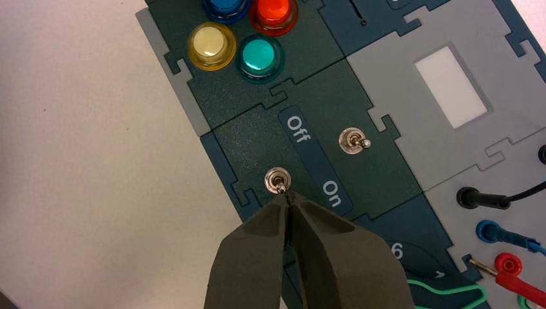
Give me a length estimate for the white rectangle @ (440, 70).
My estimate is 0.048 m.
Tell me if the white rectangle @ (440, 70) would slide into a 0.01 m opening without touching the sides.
no
